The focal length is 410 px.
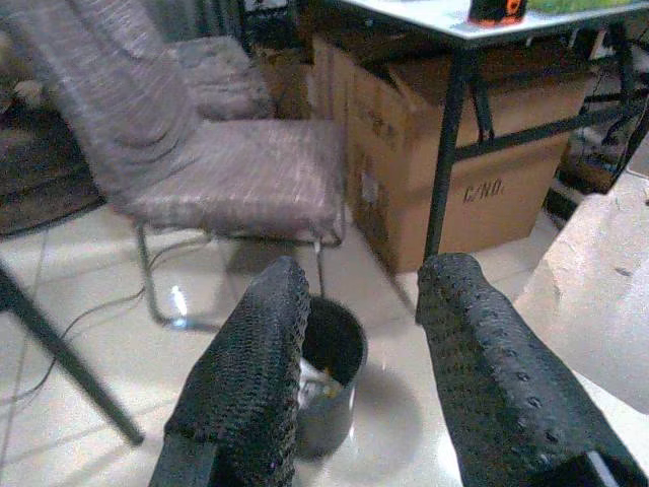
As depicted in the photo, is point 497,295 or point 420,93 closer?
point 497,295

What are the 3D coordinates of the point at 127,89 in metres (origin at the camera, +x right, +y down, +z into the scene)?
(-0.420, -0.321, 0.855)

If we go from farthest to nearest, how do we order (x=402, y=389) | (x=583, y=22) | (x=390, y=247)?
(x=390, y=247), (x=402, y=389), (x=583, y=22)

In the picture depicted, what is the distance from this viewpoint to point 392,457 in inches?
33.02

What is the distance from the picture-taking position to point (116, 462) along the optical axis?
0.850 metres

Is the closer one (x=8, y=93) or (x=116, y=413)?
(x=116, y=413)

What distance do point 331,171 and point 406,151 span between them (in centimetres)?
19.2

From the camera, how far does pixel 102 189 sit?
0.816 metres

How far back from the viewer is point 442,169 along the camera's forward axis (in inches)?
31.71

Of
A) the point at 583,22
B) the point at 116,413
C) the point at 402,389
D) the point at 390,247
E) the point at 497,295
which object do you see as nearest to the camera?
the point at 497,295

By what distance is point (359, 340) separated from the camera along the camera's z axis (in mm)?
781

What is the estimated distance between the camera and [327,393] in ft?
2.599

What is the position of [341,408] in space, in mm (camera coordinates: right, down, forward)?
(23, 292, 730)

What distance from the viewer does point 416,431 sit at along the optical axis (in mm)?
875

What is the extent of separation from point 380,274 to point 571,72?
69.3cm

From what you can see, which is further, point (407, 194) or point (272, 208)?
point (407, 194)

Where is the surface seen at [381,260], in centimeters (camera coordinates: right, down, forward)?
(16.2, 5.1, 125.0)

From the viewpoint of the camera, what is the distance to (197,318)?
3.651ft

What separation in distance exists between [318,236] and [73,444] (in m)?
0.691

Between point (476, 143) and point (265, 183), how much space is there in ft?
1.403

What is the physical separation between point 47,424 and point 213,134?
763 millimetres

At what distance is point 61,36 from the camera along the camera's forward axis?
2.361 ft

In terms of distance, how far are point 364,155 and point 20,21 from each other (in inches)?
31.31
